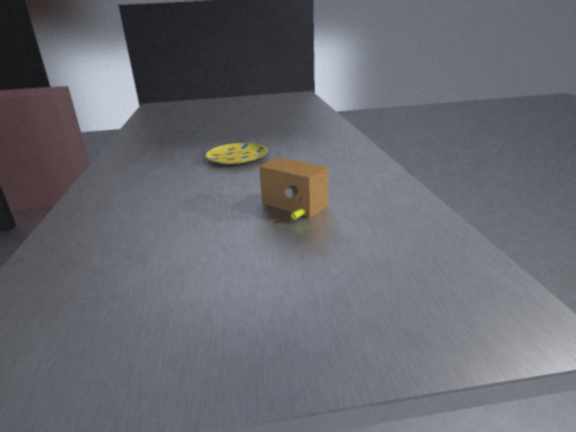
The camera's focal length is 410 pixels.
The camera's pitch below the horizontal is 27 deg.
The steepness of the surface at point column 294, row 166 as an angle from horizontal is 0 deg.
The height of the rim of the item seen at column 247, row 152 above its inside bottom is 10 mm.
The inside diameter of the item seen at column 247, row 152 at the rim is 149 mm.
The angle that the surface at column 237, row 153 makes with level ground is 1 deg.
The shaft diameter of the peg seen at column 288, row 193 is 17 mm.
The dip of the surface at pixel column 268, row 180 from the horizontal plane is 90 deg.
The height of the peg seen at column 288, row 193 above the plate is 16 mm.
